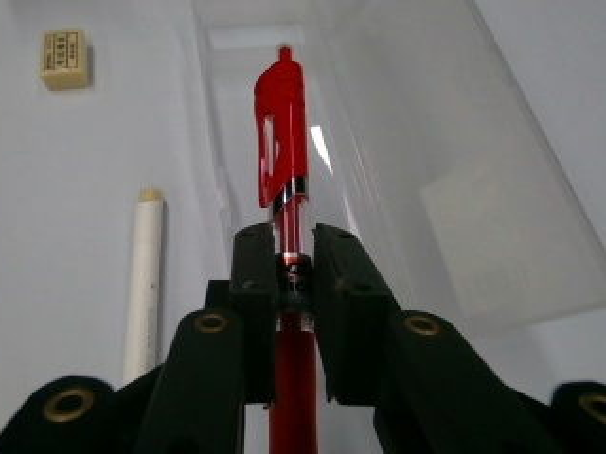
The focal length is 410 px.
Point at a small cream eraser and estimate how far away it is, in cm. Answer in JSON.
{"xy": [63, 65], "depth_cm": 22.3}
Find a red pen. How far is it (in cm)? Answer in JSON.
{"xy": [281, 86], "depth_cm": 10.8}
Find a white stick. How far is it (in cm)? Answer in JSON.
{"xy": [144, 280], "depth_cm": 18.1}
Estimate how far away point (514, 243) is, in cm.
13.8
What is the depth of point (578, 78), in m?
0.256
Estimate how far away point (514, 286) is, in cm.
13.7
